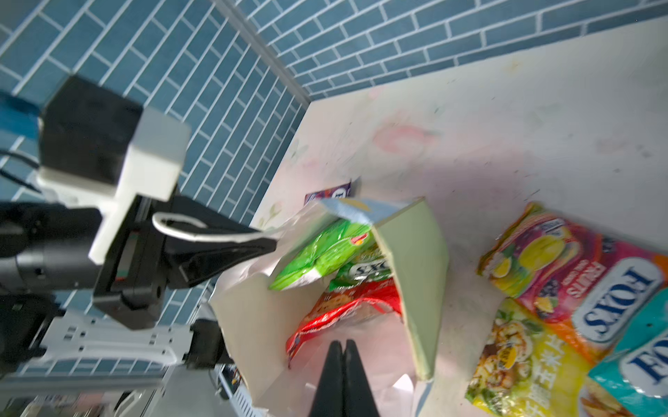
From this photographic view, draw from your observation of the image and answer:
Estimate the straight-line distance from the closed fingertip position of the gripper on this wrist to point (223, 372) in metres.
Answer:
0.639

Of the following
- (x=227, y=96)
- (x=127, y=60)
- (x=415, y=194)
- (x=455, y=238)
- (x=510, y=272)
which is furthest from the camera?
(x=227, y=96)

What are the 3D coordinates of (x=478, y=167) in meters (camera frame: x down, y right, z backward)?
(-0.081, 0.252, -0.417)

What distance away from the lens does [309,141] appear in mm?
796

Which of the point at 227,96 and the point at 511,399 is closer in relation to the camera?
the point at 511,399

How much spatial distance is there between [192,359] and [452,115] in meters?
0.705

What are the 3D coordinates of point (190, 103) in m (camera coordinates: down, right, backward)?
(-0.301, -0.420, -0.669)

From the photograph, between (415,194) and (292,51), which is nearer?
(415,194)

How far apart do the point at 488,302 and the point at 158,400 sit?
92.3 centimetres

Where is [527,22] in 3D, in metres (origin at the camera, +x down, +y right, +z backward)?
(-0.344, 0.360, -0.443)

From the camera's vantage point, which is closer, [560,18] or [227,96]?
[560,18]

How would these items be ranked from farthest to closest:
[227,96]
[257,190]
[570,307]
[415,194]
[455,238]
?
[257,190]
[227,96]
[415,194]
[455,238]
[570,307]

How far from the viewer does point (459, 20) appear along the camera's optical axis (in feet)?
1.630

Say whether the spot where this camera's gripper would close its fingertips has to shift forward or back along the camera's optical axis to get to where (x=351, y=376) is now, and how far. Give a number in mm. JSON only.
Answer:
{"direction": "back", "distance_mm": 22}

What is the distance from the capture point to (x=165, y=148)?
0.370 ft

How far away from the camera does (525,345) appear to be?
26.9 centimetres

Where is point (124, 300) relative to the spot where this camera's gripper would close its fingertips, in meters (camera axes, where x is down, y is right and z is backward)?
(-0.001, -0.136, -0.053)

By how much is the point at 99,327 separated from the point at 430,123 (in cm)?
69.5

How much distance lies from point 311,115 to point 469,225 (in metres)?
0.671

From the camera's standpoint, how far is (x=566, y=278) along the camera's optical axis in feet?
0.850

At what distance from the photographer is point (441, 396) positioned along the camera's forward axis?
318 mm

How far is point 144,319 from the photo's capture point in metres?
0.166

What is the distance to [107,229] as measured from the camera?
135 mm

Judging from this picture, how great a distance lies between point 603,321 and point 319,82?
87.1 cm

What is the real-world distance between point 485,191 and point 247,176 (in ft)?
2.375

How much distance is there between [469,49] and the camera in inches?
21.02

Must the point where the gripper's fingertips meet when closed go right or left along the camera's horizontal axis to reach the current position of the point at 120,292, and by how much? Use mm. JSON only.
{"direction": "left", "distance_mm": 135}
